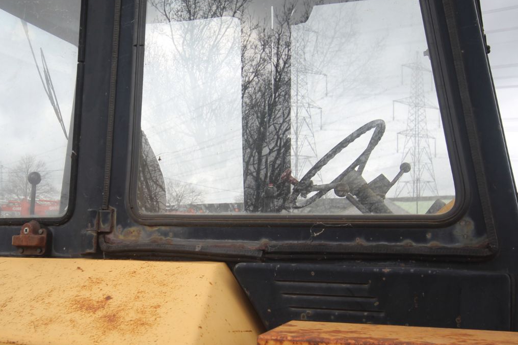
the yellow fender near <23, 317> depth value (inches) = 80.5
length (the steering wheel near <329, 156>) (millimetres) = 357
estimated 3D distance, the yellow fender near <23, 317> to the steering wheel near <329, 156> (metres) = 0.951
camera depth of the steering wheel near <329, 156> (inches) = 82.4
